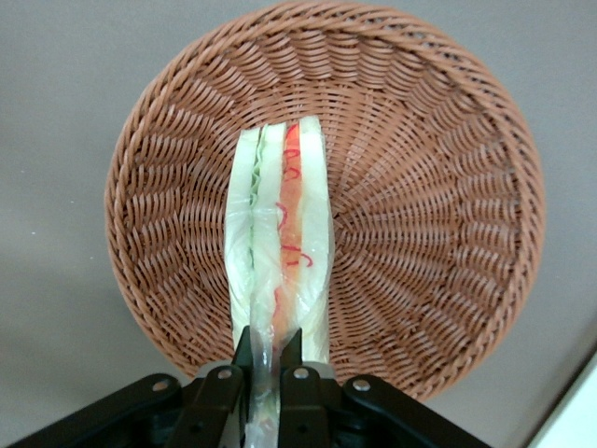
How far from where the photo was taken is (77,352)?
345mm

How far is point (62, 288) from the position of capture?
0.327 metres

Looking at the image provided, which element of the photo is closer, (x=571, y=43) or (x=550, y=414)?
(x=571, y=43)

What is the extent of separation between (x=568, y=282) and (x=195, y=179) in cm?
31.7

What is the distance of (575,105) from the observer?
264 millimetres

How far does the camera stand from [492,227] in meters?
0.252

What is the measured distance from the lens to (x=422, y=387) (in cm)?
27.0

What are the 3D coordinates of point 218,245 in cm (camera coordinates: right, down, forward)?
(-6.7, 1.4, 29.4)

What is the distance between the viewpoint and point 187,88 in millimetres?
227

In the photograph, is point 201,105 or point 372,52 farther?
point 201,105

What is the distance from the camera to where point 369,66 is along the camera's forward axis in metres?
0.234

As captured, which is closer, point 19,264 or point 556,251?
point 556,251

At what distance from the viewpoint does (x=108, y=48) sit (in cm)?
27.0

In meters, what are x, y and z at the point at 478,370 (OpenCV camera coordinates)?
(0.162, 0.128, 0.327)

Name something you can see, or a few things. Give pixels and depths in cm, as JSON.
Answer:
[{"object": "basket", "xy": [420, 234], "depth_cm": 27.9}, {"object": "sandwich", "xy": [281, 243], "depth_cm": 16.8}]

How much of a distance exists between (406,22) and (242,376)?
202mm

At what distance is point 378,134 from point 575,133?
0.488ft

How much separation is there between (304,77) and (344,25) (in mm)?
55
